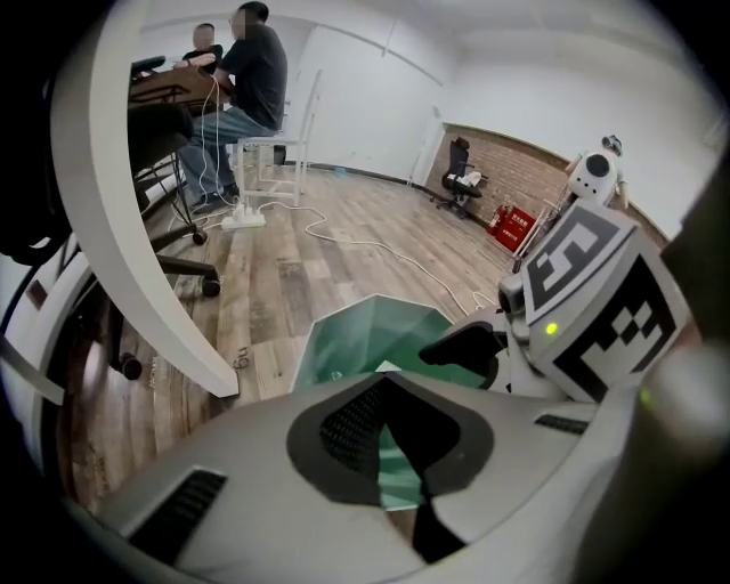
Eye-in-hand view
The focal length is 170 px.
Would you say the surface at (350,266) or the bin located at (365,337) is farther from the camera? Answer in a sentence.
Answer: Ranking the surface at (350,266) and the bin located at (365,337) by depth, the farther comes out as the surface at (350,266).
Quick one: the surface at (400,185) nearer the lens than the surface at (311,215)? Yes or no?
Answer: No
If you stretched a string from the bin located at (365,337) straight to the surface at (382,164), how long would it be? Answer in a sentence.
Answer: The estimated distance from the surface at (382,164) to the bin located at (365,337) is 123.0 inches.
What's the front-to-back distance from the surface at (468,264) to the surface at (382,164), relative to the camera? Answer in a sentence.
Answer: From the camera, the surface at (382,164) is more distant than the surface at (468,264) by 56.2 inches.
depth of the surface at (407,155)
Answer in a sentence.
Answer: In camera coordinates, the surface at (407,155) has a depth of 101.1 inches.
